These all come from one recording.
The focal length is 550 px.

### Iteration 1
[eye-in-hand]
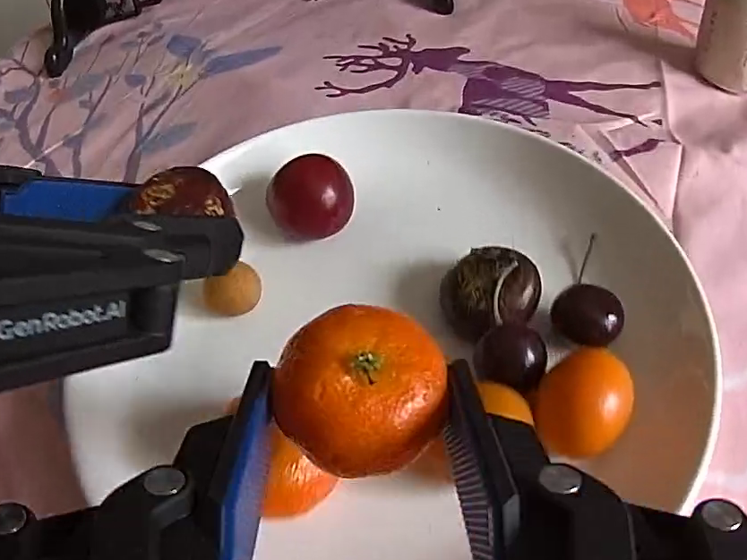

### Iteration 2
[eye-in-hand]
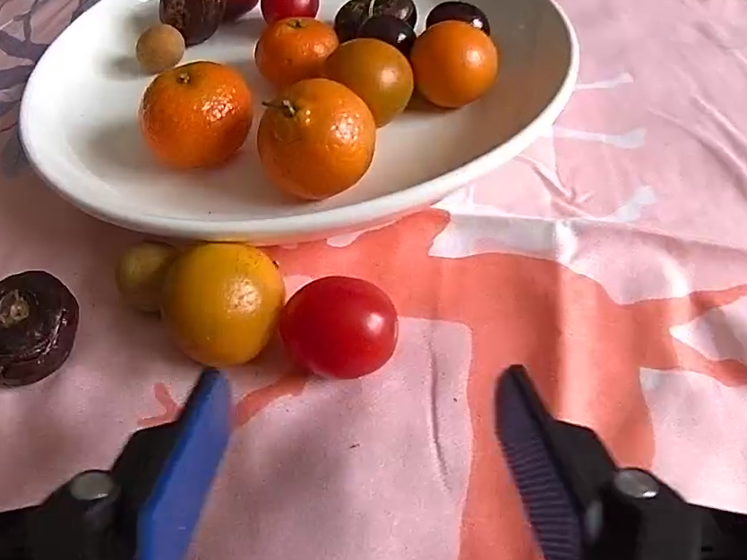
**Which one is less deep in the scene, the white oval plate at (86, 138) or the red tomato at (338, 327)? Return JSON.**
{"value": "red tomato"}

